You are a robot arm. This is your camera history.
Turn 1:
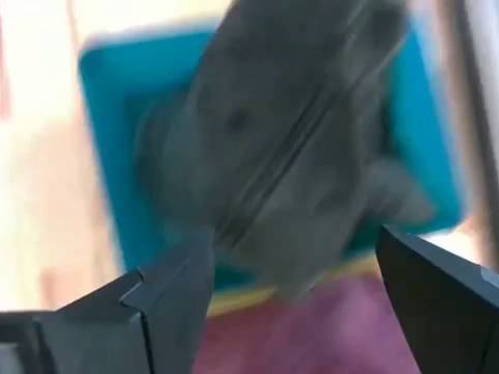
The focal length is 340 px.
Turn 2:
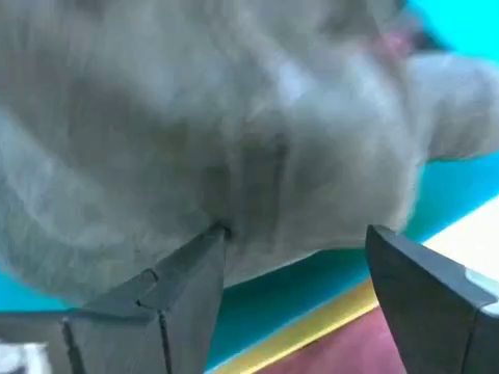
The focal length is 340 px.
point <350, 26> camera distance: 10.5 centimeters
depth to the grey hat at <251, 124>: 9.2 centimeters
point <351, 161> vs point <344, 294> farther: point <344, 294>
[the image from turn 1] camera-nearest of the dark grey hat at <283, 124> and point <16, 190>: the dark grey hat at <283, 124>
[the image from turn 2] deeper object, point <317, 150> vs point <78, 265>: point <78, 265>
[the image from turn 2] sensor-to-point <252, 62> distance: 9.3 centimeters
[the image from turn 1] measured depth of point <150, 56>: 25.3 centimeters
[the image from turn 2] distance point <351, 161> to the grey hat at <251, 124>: 3.1 centimeters
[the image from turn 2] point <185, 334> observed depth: 6.8 centimeters
